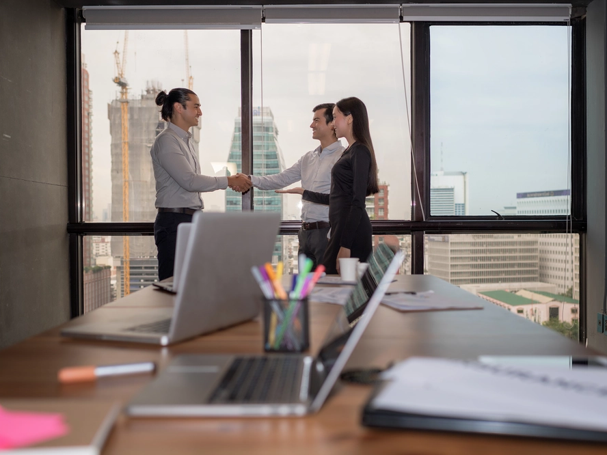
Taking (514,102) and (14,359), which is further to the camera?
(514,102)

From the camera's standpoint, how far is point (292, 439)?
23.8 inches

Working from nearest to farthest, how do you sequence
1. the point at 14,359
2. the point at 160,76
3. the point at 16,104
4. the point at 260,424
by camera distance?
the point at 260,424, the point at 14,359, the point at 16,104, the point at 160,76

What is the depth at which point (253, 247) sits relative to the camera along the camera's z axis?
1146 mm

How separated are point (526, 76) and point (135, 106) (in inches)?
104

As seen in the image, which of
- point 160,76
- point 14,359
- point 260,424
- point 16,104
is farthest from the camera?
point 160,76

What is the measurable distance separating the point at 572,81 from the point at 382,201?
4.93ft

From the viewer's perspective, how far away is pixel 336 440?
60 centimetres

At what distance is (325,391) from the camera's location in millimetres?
674

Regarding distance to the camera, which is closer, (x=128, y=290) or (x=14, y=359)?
(x=14, y=359)

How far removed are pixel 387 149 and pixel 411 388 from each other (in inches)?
129

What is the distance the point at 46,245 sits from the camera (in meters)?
3.52

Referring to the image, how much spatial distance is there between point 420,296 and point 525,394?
982 mm

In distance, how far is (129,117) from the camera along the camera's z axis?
3804 mm

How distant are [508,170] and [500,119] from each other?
1.15 ft

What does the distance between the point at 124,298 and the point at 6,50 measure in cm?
217

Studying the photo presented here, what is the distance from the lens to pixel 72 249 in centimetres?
382

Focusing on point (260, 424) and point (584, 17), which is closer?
point (260, 424)

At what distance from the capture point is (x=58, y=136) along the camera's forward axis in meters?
3.68

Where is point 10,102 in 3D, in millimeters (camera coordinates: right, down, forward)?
(-1601, -686, 3125)

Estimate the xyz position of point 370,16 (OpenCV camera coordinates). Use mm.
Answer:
(438, -1372, 3685)

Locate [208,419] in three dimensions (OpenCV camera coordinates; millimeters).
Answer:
(-109, 221, 654)

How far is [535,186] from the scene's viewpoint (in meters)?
3.81
